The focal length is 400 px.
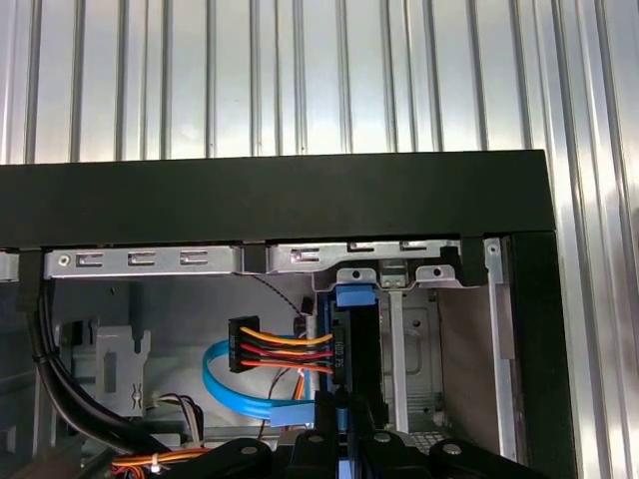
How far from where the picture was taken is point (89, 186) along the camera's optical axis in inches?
6.46

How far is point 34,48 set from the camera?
0.359 meters

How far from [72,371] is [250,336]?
0.224 meters

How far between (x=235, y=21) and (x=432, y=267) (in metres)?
0.311

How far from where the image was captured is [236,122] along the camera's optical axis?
1.152 feet

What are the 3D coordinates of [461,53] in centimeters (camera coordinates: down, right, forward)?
(-17.5, 13.0, 35.8)

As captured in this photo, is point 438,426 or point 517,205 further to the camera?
point 438,426

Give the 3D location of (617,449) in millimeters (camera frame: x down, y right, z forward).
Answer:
(169, 244, 321)

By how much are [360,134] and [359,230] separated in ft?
0.692

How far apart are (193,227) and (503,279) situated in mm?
131

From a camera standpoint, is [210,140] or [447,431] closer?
[447,431]

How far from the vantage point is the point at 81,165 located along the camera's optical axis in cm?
16.5

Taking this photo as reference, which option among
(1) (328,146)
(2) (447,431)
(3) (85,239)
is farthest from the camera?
(1) (328,146)

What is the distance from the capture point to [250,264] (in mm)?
166

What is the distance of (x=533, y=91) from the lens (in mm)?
354

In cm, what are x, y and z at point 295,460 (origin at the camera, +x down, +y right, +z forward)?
(5.2, -0.6, 9.4)

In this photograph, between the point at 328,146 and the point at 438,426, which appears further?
the point at 328,146

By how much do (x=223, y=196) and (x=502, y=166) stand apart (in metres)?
0.117

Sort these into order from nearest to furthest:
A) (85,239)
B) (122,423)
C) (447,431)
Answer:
(85,239), (122,423), (447,431)

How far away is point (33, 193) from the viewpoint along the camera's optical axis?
0.164m

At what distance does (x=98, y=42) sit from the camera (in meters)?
0.358

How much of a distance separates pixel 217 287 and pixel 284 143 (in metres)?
0.138

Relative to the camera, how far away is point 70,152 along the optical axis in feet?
1.142
